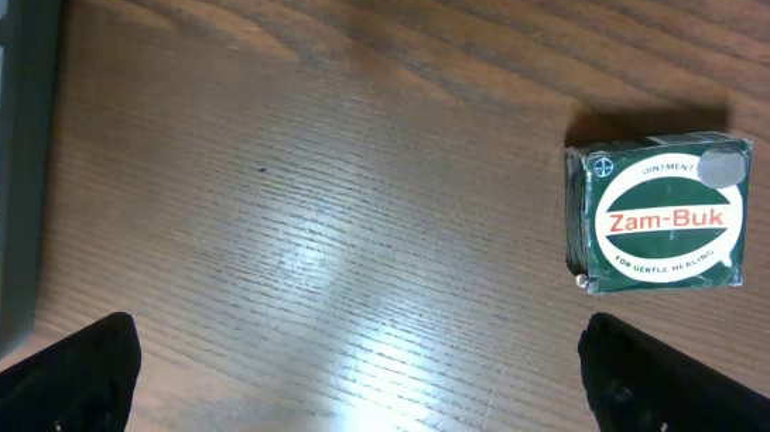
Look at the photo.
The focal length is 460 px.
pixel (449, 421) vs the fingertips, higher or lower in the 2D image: lower
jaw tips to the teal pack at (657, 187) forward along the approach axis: 9.3 cm
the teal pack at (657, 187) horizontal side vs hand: right
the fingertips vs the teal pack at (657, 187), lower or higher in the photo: lower
